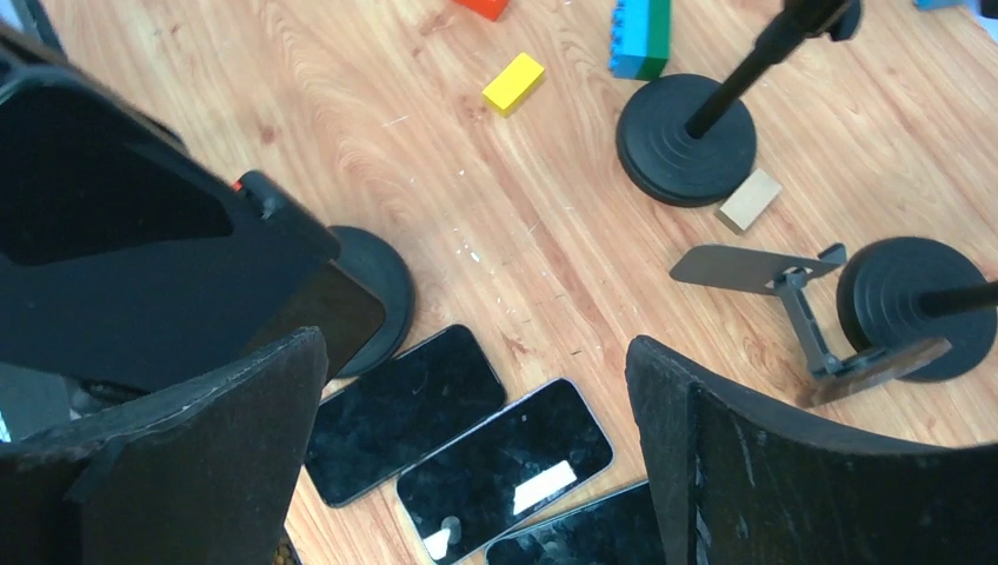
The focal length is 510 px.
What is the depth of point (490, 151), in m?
0.409
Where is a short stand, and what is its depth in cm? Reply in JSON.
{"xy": [753, 271], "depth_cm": 35.6}
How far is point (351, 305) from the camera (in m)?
0.218
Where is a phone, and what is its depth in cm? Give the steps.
Pixel: (534, 450)
Edges: (414, 527), (592, 416)
Size in pixels = √((592 - 414)² + (527 - 416)²) = 210 px
Physical size ≈ 14.5 cm
Distance from the camera = focal length × physical size / size in pixels = 510 × 14.5 / 210 = 35.2 cm
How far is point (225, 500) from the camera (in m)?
0.096
